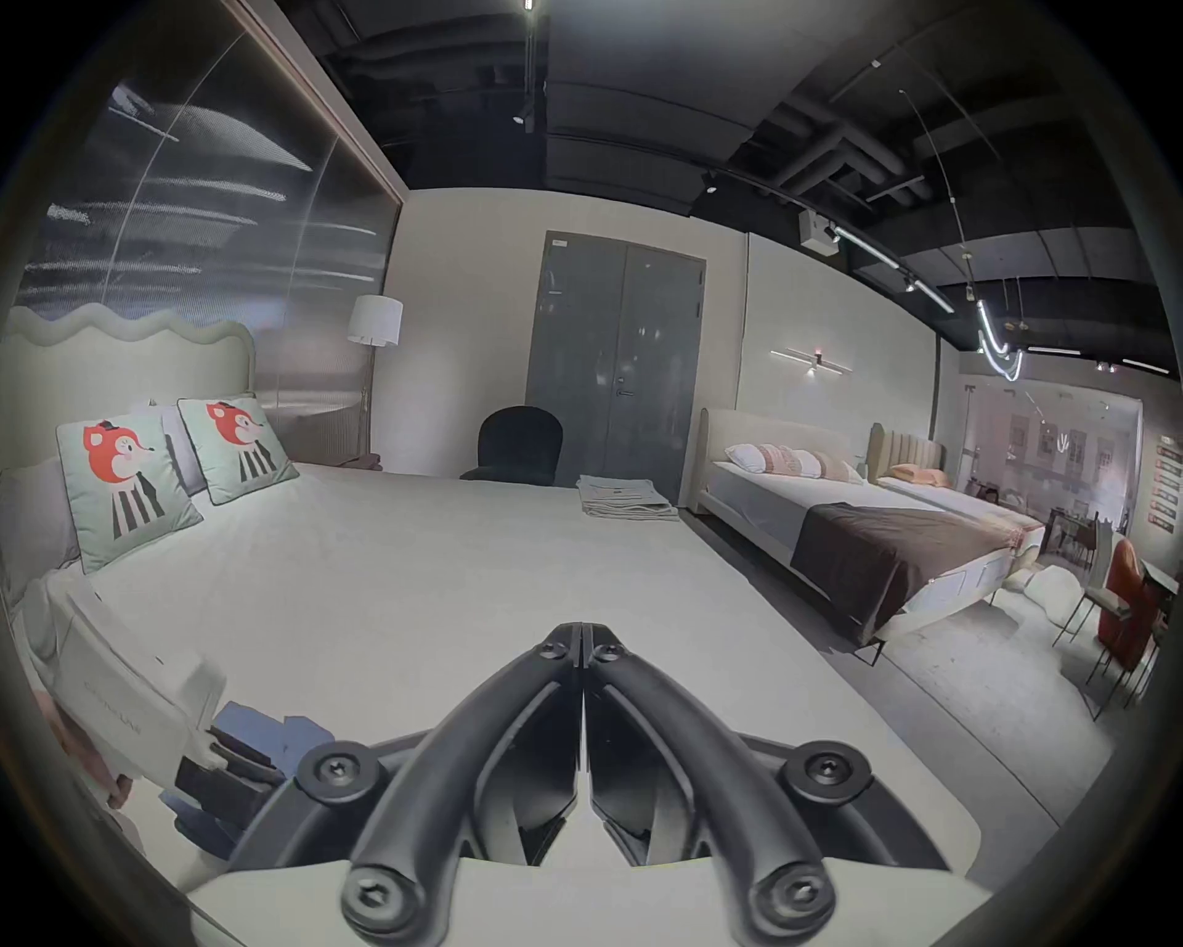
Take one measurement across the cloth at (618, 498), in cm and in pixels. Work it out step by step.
True size ≈ 29.5 cm
Endpoints: (579, 495), (668, 502)
Apparent size = √((668 - 579)² + (502 - 495)²) = 89 px
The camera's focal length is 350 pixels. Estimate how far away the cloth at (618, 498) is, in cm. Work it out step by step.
Distance = focal length × true size / apparent size = 350 × 29.5 / 89 = 116.0 cm
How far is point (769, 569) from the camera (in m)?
1.891
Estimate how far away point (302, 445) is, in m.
1.707
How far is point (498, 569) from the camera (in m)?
0.661
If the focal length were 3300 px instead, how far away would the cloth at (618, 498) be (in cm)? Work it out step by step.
Distance = focal length × true size / apparent size = 3300 × 29.5 / 89 = 1093.8 cm
